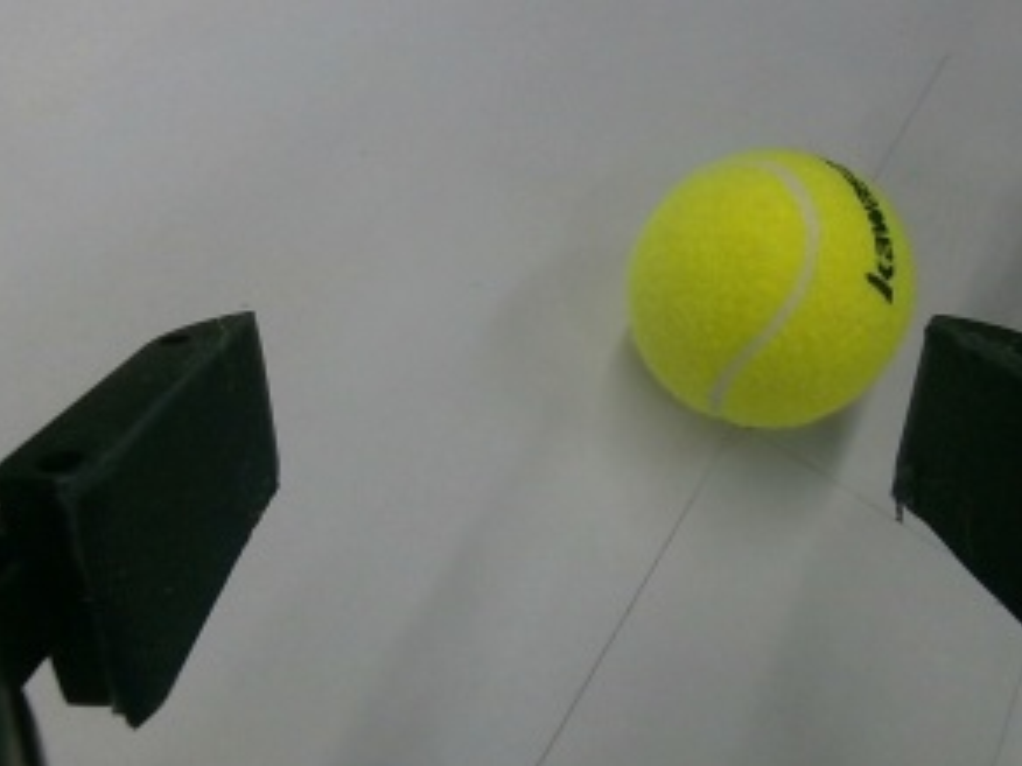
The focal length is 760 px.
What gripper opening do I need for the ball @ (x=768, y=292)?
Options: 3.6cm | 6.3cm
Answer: 6.3cm
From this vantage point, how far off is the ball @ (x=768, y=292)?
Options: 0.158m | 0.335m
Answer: 0.158m
